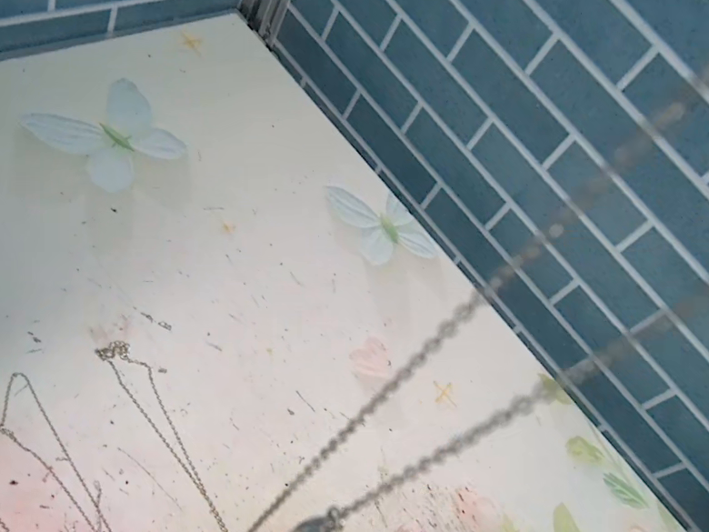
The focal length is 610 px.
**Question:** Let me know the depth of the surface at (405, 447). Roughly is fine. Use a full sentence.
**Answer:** The surface at (405, 447) lies at roughly 0.44 m from the camera.

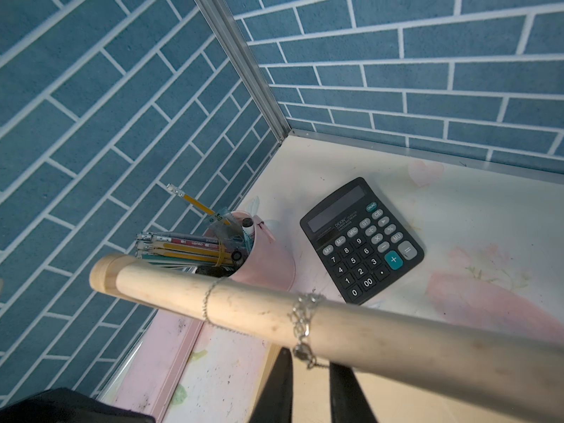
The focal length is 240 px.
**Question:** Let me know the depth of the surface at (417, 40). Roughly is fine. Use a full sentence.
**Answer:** The surface at (417, 40) lies at roughly 0.28 m from the camera.

